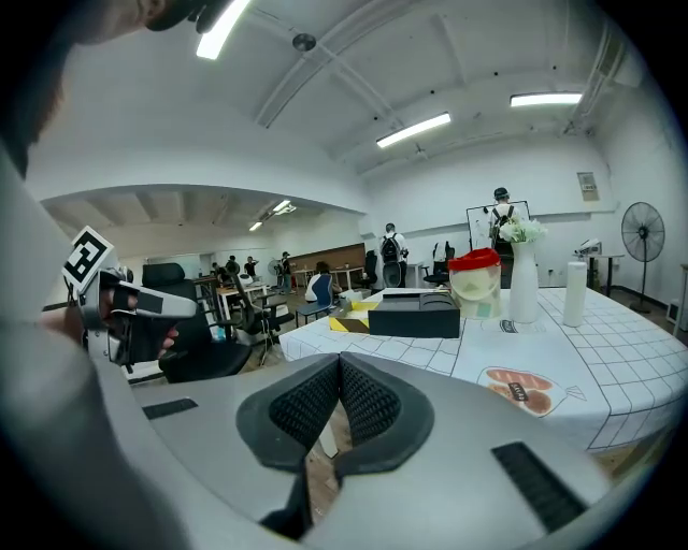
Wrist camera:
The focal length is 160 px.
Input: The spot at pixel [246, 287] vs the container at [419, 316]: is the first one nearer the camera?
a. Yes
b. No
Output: b
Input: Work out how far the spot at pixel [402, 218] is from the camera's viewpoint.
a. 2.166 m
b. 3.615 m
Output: b
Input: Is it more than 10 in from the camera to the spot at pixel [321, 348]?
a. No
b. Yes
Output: b
